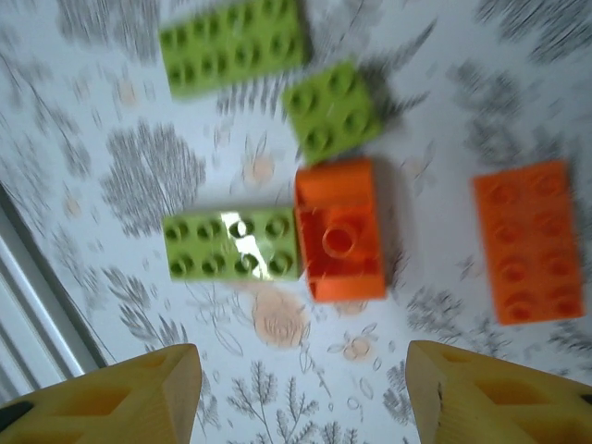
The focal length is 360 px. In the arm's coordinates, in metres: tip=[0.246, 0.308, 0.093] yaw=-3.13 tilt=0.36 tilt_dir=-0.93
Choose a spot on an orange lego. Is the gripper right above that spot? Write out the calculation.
Orange lego: at (524, 203)
Where the gripper would land: (331, 286)
Gap right in the image ≈ 0.074 m
Gap up in the image ≈ 0.034 m
Image right, in the arm's axes = (cos(yaw), sin(yaw)) = (cos(-3.13), sin(-3.13)) = (-1.000, -0.012)
Image up, in the arm's axes = (-sin(yaw), cos(yaw)) = (0.012, -1.000)
Move = gap right × image right + gap up × image up = 0.074 × (-1.000, -0.012) + 0.034 × (0.012, -1.000) = (-0.074, -0.035) m
New position = tip + move = (0.246, 0.308) + (-0.074, -0.035) = (0.172, 0.273) m
Length of the move = √((-0.074)² + (-0.035)²) = 0.082 m
Lined up (within 0.02 m)? 0.082 ≥ 0.02, so no
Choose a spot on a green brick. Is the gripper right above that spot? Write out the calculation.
Green brick: at (329, 106)
Where the gripper would land: (331, 286)
Gap right in the image ≈ -0.001 m
Gap up in the image ≈ 0.072 m
Image right, in the arm's axes = (cos(yaw), sin(yaw)) = (cos(-3.13), sin(-3.13)) = (-1.000, -0.012)
Image up, in the arm's axes = (-sin(yaw), cos(yaw)) = (0.012, -1.000)
Move = gap right × image right + gap up × image up = -0.001 × (-1.000, -0.012) + 0.072 × (0.012, -1.000) = (0.002, -0.072) m
New position = tip + move = (0.246, 0.308) + (0.002, -0.072) = (0.248, 0.236) m
Length of the move = √(0.002² + (-0.072)²) = 0.072 m
Lined up (within 0.02 m)? 0.072 ≥ 0.02, so no
